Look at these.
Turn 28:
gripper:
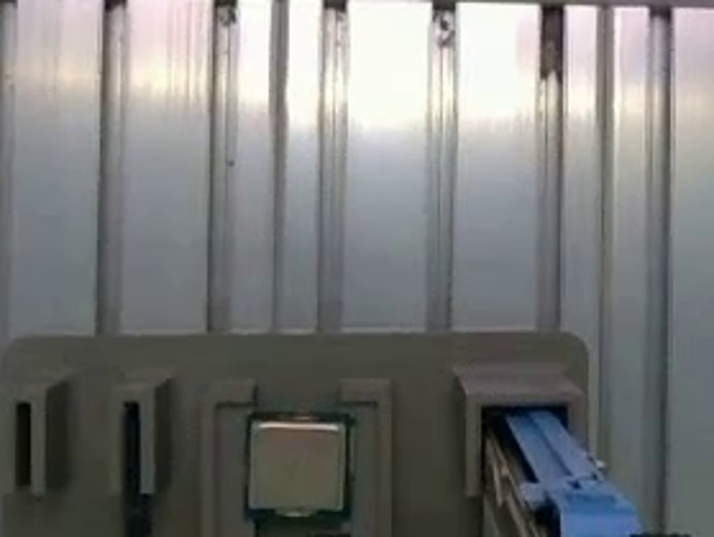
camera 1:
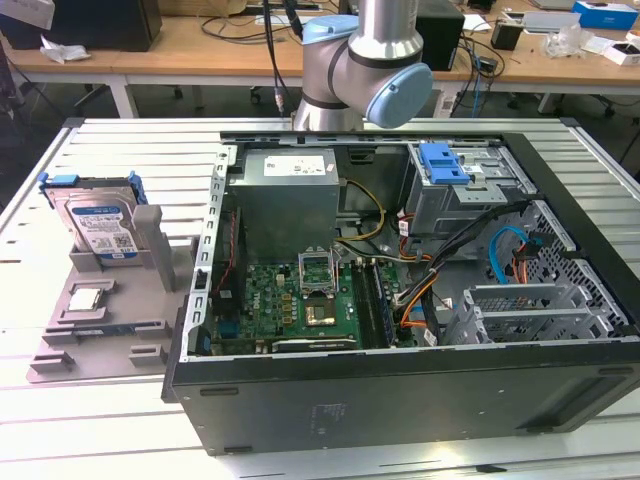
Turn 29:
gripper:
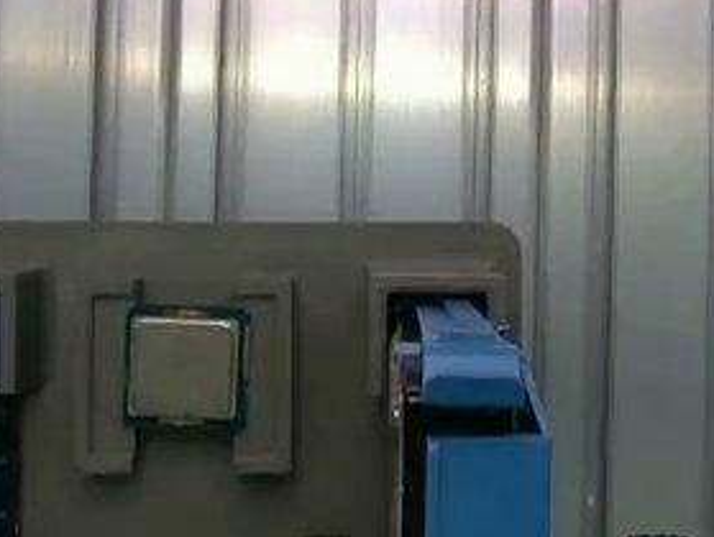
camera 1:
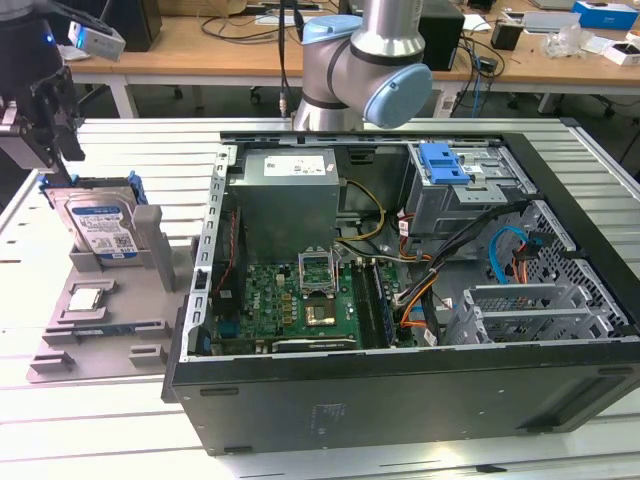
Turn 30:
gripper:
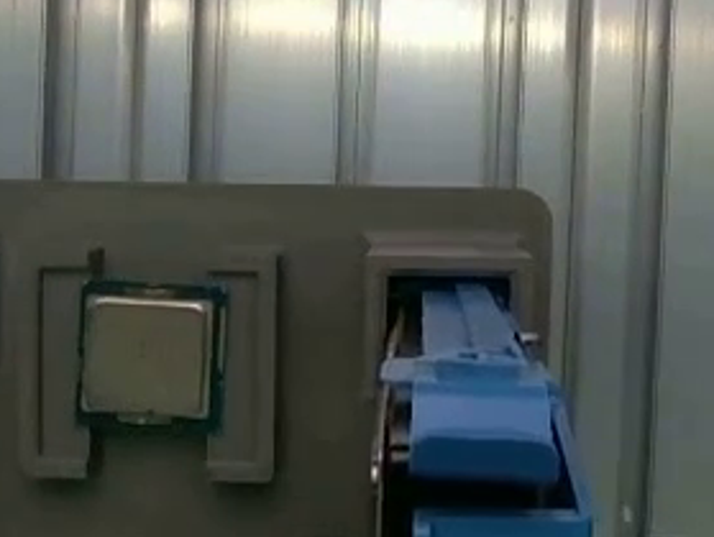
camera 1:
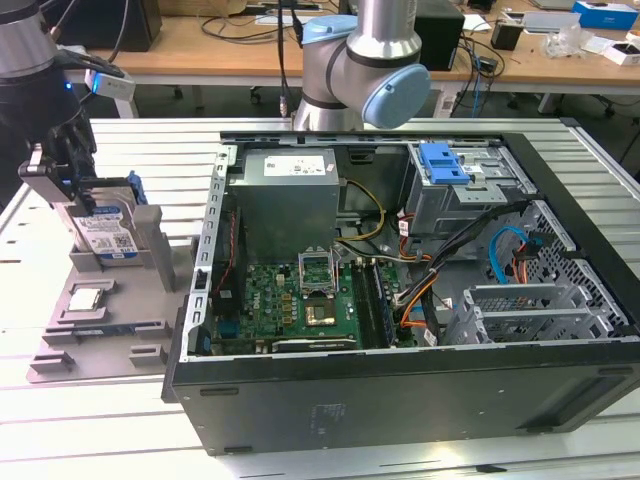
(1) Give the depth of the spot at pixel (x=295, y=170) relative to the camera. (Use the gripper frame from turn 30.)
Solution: 27.5 centimeters
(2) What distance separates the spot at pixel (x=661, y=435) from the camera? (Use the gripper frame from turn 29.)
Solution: 32.8 centimeters
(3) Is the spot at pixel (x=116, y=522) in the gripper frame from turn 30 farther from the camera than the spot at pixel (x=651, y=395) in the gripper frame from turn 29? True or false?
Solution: false
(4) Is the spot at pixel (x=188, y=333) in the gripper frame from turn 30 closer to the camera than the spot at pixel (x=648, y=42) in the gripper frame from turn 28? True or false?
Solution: true
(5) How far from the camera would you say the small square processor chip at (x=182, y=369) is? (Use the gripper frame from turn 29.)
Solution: 31.1 centimeters
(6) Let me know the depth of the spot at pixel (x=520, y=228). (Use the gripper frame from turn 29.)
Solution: 32.6 centimeters
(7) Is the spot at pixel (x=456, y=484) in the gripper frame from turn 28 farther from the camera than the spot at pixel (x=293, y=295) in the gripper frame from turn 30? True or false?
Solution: true
